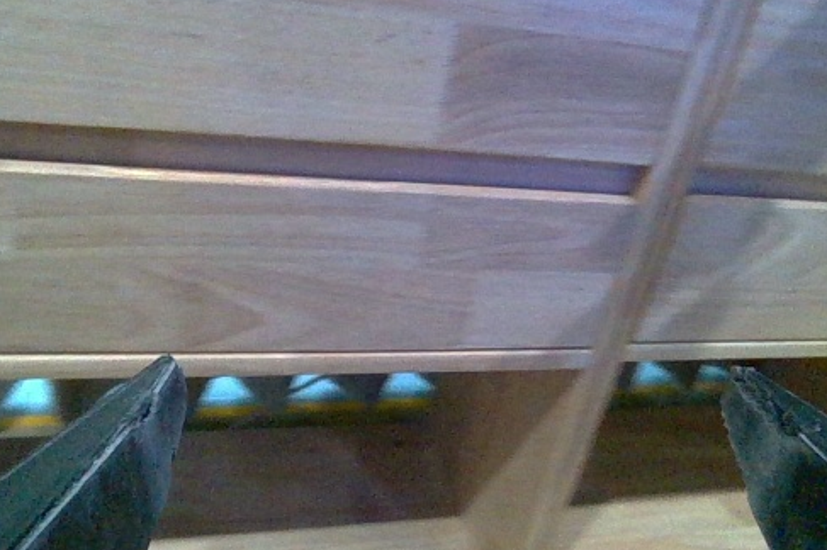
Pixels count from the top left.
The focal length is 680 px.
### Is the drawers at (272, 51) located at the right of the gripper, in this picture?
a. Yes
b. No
b

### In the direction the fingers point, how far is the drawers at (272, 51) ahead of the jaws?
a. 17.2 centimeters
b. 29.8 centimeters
b

